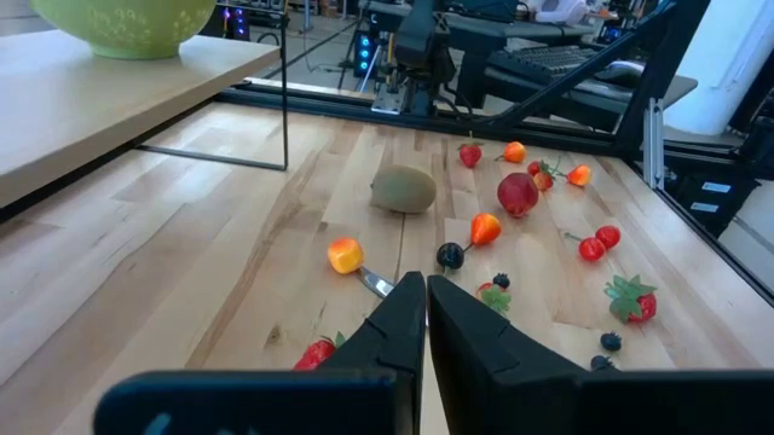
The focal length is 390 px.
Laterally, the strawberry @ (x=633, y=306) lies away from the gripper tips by 19.3 cm right.
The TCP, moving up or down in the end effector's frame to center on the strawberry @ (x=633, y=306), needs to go 12.3 cm down.
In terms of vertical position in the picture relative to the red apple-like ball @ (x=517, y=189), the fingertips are further down.
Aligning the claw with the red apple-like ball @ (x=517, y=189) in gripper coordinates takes 13.4 cm right and 6.3 cm down.
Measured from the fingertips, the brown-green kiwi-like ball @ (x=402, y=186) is 31.8 cm away.
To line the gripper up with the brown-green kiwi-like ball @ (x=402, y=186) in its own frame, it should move 0.1 cm right and 5.4 cm down.
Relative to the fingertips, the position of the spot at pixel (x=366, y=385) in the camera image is lower.
